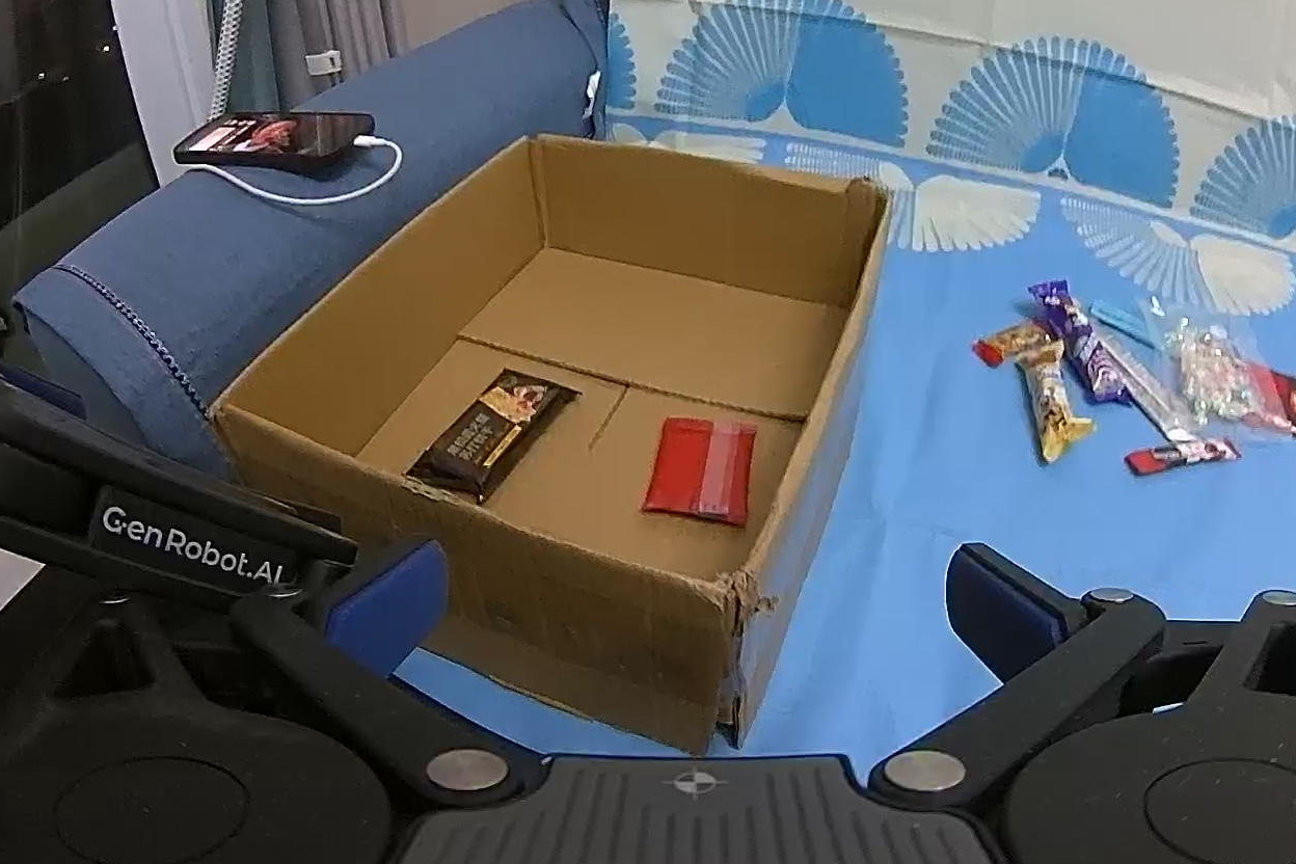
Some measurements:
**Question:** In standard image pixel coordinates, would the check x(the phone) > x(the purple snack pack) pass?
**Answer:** no

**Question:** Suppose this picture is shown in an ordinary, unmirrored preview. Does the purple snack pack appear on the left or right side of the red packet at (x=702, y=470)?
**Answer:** right

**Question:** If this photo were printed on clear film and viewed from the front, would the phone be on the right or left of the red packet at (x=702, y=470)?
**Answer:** left

